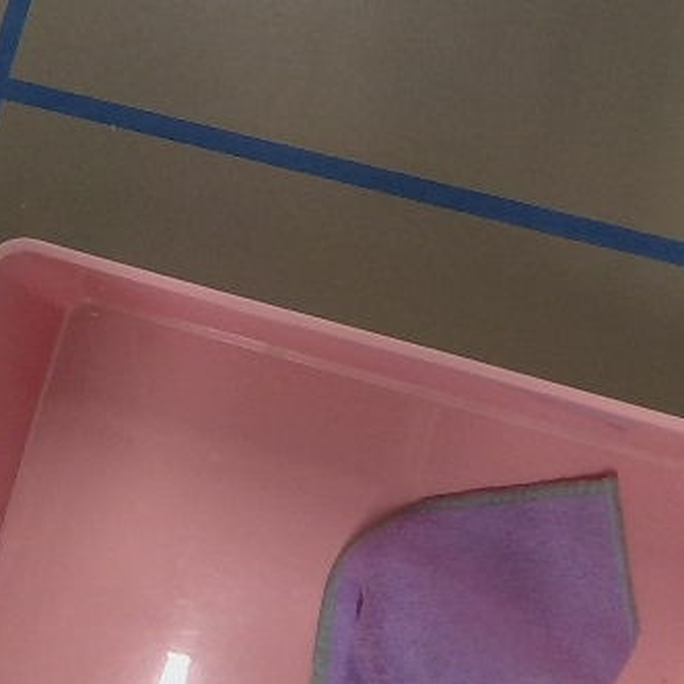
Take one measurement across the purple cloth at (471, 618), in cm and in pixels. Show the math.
True span ≈ 12.3 cm
Endpoints: (322, 618), (635, 618)
Span in pixels = 635 − 322 = 313 px
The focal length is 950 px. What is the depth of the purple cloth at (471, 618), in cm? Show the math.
Depth = focal length × true span / span in pixels = 950 × 12.3 / 313 = 37.3 cm
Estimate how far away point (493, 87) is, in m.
0.410
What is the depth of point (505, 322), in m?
0.397
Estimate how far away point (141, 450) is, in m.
0.393
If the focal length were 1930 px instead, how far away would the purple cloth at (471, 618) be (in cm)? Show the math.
Depth = focal length × true span / span in pixels = 1930 × 12.3 / 313 = 75.8 cm
